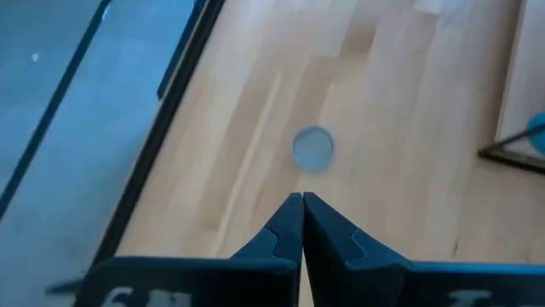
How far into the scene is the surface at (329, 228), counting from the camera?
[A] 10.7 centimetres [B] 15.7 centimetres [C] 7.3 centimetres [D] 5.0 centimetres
[C] 7.3 centimetres
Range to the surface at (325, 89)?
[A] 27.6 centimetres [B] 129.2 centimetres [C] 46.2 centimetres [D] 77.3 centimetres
[C] 46.2 centimetres
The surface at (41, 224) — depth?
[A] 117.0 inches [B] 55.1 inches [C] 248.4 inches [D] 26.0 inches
[B] 55.1 inches
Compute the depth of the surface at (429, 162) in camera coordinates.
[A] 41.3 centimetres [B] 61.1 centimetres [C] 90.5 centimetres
[A] 41.3 centimetres
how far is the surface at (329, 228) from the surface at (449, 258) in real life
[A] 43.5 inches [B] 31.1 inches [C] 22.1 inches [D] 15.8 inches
[D] 15.8 inches
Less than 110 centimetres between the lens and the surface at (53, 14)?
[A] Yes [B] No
[B] No
